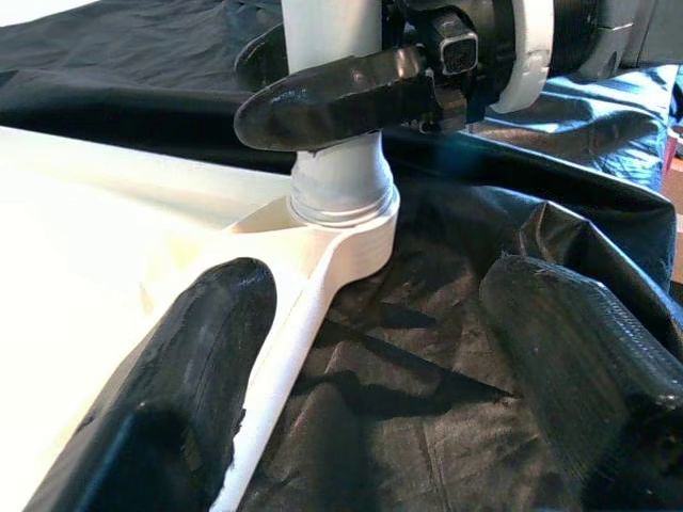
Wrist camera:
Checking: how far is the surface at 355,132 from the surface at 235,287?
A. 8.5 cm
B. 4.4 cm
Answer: A. 8.5 cm
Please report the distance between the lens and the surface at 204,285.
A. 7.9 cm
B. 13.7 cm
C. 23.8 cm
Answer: A. 7.9 cm
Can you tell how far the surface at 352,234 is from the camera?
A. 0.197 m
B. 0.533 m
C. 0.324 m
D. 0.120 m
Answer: A. 0.197 m
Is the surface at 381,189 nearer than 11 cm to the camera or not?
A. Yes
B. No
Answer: B. No
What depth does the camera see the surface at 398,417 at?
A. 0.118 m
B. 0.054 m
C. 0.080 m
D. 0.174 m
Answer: D. 0.174 m
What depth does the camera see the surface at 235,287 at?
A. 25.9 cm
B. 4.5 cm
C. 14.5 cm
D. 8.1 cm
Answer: D. 8.1 cm
